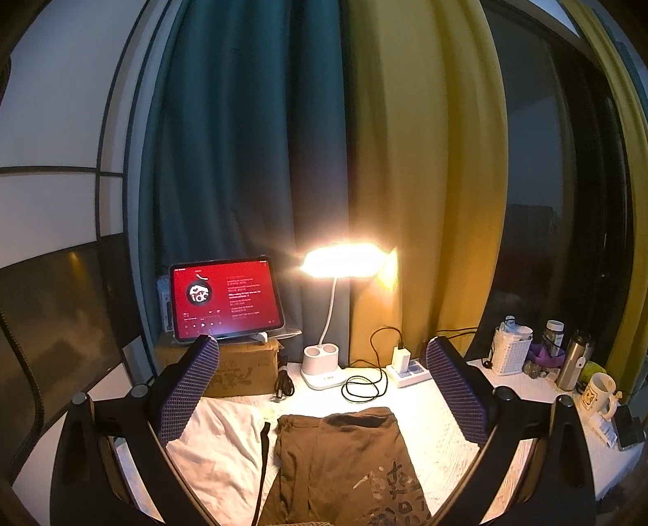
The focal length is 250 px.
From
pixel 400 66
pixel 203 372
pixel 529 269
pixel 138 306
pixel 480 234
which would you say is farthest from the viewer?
pixel 529 269

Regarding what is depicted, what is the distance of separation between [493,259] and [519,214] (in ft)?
0.628

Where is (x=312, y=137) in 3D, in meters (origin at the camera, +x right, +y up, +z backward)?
(-0.023, 0.249, -0.454)

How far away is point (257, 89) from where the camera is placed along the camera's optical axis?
0.425 metres

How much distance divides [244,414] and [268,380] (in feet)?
0.375

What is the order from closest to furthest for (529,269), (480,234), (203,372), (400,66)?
(203,372) → (400,66) → (480,234) → (529,269)

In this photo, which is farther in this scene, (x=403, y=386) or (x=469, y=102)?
(x=403, y=386)

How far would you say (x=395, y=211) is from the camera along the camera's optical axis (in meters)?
0.478

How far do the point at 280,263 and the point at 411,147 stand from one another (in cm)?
37.9

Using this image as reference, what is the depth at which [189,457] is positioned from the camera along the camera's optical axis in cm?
26.8

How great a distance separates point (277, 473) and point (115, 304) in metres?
0.441

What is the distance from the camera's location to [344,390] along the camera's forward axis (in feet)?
1.811

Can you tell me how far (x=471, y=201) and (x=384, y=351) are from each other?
432 millimetres

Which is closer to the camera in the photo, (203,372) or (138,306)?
(203,372)

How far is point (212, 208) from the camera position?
1.828 feet

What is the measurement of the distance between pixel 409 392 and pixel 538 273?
52.8 centimetres

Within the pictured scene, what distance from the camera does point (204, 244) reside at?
58.6 centimetres

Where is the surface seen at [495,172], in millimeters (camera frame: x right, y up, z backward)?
(381, 203, -439)

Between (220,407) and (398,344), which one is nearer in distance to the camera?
(220,407)

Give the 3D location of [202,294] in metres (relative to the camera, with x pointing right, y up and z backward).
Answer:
(-0.264, -0.068, -0.498)

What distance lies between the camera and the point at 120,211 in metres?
0.398

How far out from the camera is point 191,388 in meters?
0.076

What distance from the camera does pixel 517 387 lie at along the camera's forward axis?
468mm
